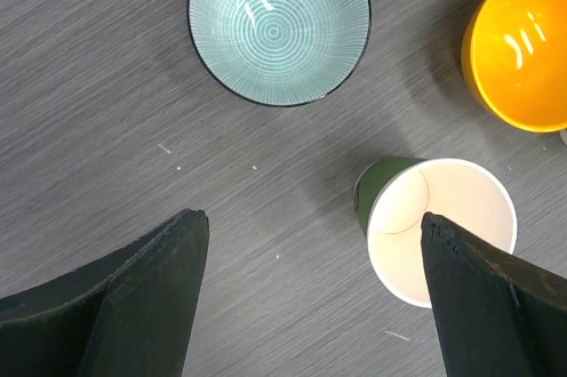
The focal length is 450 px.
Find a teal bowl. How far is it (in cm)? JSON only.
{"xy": [280, 1], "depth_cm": 31.5}
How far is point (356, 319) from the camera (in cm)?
37.1
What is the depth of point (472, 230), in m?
0.29
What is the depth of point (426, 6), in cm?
34.4
